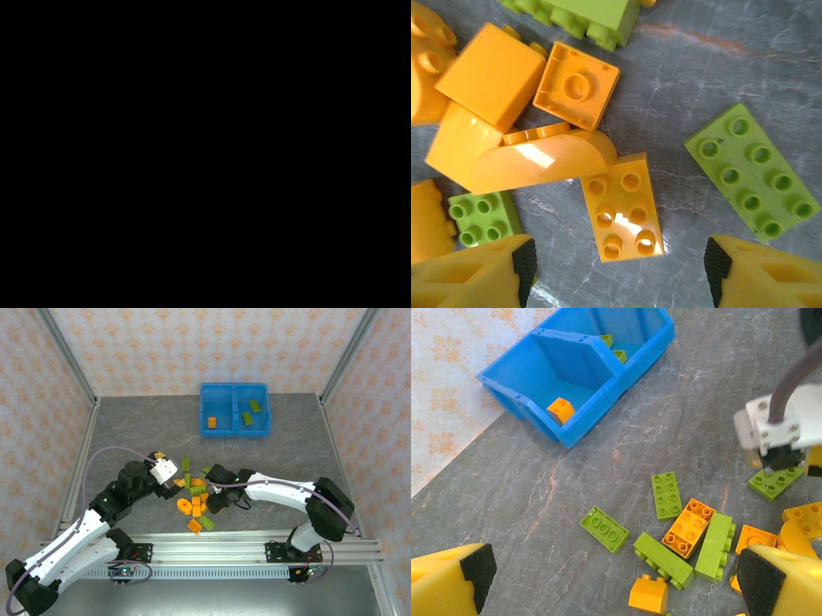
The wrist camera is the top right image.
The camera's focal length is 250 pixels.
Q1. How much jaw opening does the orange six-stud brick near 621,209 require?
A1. 3.2 centimeters

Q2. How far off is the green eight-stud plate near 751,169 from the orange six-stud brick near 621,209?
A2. 6.3 centimeters

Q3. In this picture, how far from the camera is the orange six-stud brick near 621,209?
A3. 11.7 centimeters

